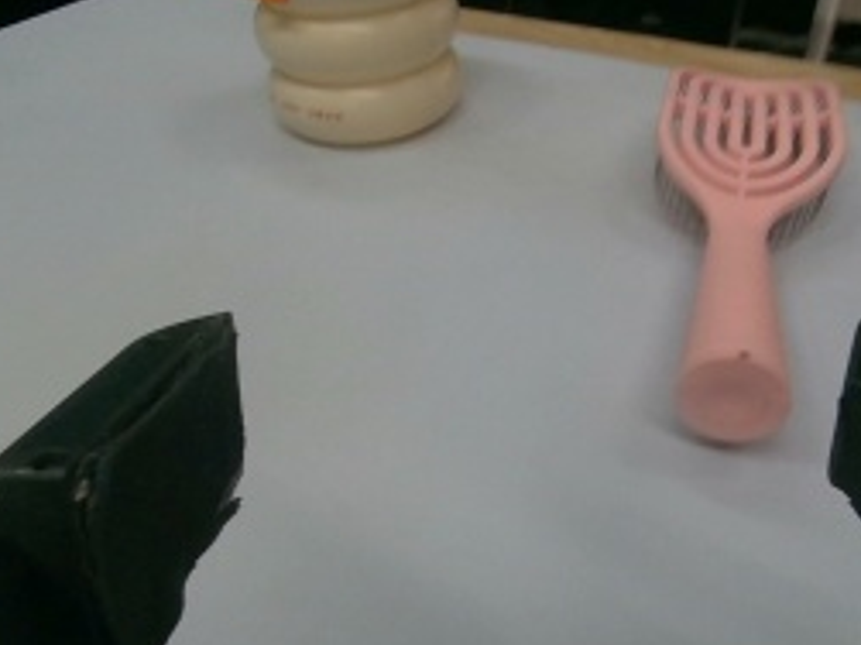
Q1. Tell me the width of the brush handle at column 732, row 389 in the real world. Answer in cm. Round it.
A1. 2

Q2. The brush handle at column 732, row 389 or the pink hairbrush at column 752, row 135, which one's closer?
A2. brush handle

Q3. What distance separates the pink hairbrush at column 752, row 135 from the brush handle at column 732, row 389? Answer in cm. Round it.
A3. 15

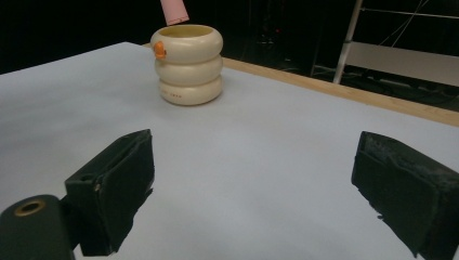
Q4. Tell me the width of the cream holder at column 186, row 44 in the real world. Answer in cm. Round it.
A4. 10

